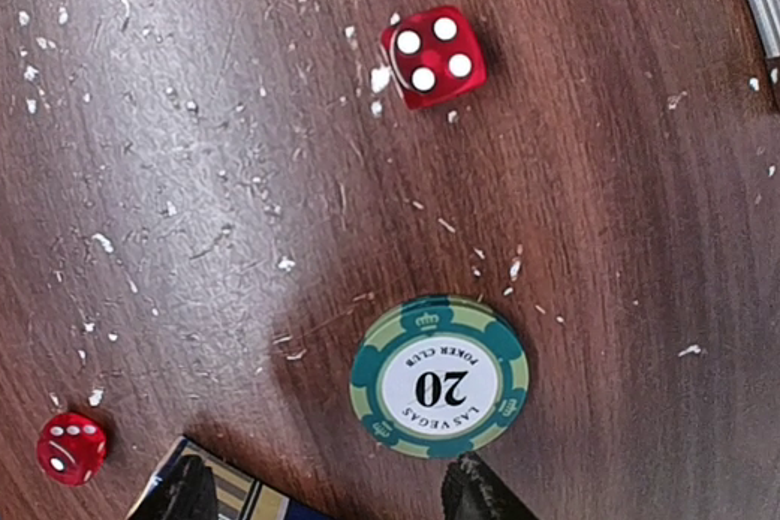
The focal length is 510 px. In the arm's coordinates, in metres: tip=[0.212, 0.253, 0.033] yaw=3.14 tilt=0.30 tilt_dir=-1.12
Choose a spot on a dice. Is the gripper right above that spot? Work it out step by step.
Dice: at (430, 47)
Where the gripper would land: (341, 417)
Error right in the picture ≈ 0.018 m
Error up in the picture ≈ 0.082 m
Picture right, in the arm's axes = (cos(yaw), sin(yaw)) = (cos(3.14), sin(3.14)) = (-1.000, 0.002)
Picture up, in the arm's axes = (-sin(yaw), cos(yaw)) = (-0.002, -1.000)
Move = error right · picture right + error up · picture up = 0.018 · (-1.000, 0.002) + 0.082 · (-0.002, -1.000) = (-0.018, -0.082) m
Goal = tip + move = (0.212, 0.253) + (-0.018, -0.082) = (0.194, 0.171) m
Distance to move = √((-0.018)² + (-0.082)²) = 0.084 m
Lined up (within 0.02 m)? 0.084 ≥ 0.02, so no
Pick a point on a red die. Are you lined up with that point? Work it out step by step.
Red die: at (71, 447)
Where the gripper would land: (341, 417)
Error right in the picture ≈ -0.073 m
Error up in the picture ≈ -0.013 m
Picture right, in the arm's axes = (cos(yaw), sin(yaw)) = (cos(3.14), sin(3.14)) = (-1.000, 0.002)
Picture up, in the arm's axes = (-sin(yaw), cos(yaw)) = (-0.002, -1.000)
Move = error right · picture right + error up · picture up = -0.073 · (-1.000, 0.002) + (-0.013) · (-0.002, -1.000) = (0.073, 0.013) m
Goal = tip + move = (0.212, 0.253) + (0.073, 0.013) = (0.285, 0.266) m
Distance to move = √(0.073² + 0.013²) = 0.074 m
Lined up (within 0.02 m)? 0.074 ≥ 0.02, so no
